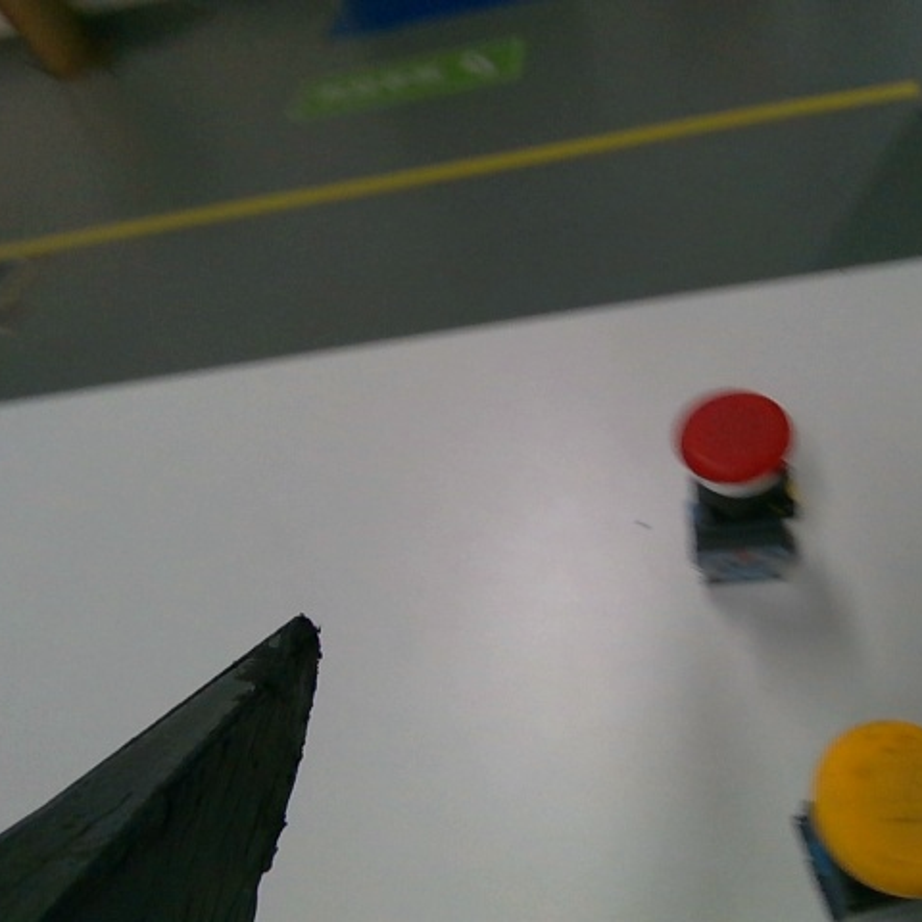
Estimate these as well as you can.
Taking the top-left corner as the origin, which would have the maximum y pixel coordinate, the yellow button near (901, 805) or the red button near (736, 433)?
The yellow button.
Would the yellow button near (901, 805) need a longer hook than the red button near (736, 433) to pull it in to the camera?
No.
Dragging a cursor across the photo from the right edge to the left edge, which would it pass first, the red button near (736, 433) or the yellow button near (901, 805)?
The yellow button.
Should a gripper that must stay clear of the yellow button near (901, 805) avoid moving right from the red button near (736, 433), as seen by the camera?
Yes.
